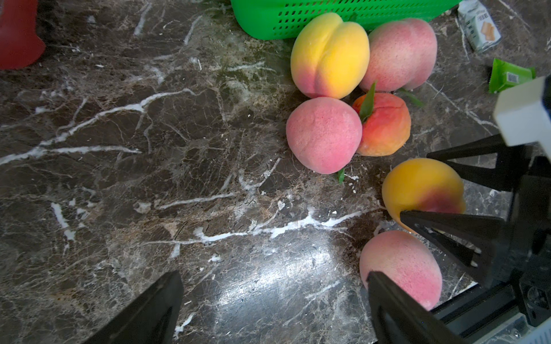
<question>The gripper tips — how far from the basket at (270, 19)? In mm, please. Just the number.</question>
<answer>229</answer>
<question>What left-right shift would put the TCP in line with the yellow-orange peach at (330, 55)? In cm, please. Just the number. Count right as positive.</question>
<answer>5.5</answer>
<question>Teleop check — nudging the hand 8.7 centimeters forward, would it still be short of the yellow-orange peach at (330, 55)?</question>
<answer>Yes</answer>
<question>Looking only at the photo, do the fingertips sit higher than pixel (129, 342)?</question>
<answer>Yes</answer>
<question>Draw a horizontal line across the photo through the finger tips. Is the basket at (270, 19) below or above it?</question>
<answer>Above</answer>
